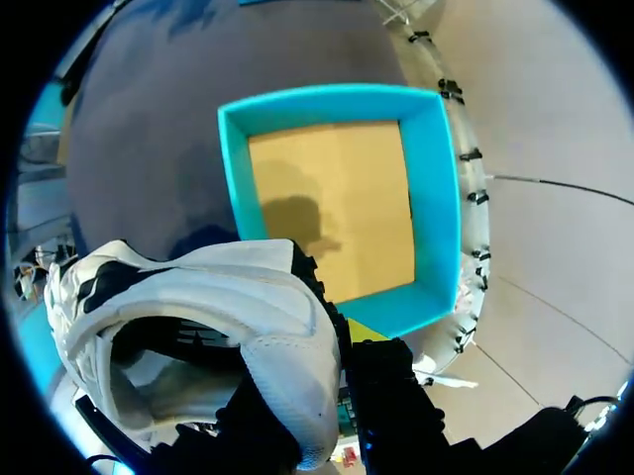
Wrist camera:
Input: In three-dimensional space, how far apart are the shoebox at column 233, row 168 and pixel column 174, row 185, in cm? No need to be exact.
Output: Roughly 21 centimeters
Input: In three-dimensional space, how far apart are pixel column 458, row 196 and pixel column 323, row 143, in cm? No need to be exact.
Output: Roughly 24 centimeters
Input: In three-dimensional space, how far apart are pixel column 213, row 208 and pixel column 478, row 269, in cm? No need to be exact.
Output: Roughly 193 centimeters
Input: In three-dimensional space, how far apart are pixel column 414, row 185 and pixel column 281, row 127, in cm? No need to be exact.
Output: Roughly 26 centimeters
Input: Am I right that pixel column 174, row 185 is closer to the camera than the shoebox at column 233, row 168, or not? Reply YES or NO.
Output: NO
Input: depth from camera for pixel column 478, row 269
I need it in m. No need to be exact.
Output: Roughly 1.49 meters
